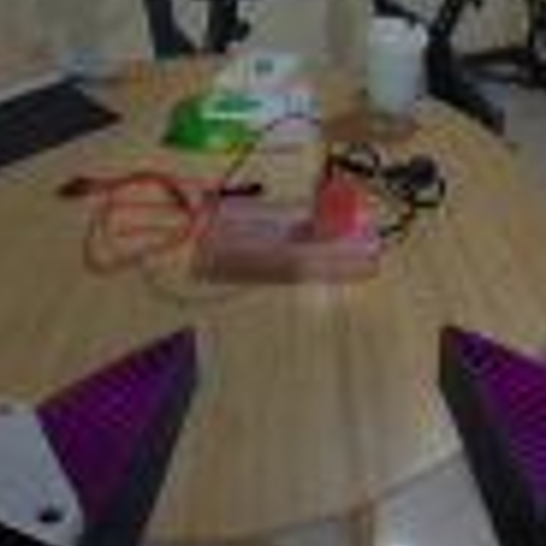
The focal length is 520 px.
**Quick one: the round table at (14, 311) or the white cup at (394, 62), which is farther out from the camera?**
the white cup

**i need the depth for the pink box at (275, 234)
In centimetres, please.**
approximately 47 centimetres

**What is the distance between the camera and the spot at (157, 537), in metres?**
approximately 0.28 metres

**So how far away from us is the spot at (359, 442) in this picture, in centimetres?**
approximately 34 centimetres

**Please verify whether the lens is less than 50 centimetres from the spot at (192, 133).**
nope

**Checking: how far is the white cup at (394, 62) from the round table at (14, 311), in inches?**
approximately 22 inches

